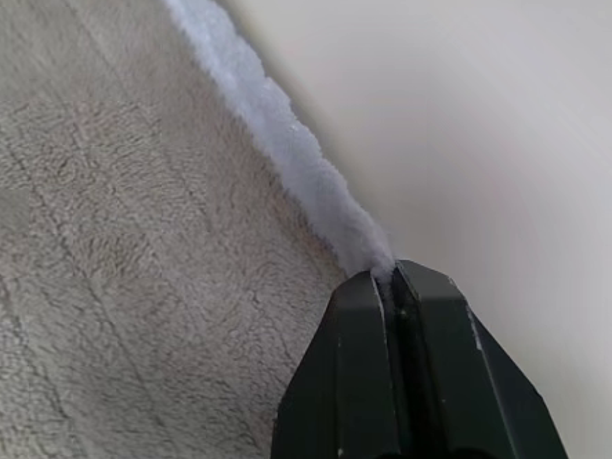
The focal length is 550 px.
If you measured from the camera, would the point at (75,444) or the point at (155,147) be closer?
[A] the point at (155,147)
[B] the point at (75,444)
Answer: B
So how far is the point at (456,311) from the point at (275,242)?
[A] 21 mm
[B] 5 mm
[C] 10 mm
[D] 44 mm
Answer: D
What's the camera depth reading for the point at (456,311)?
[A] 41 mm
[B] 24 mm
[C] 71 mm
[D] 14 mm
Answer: C
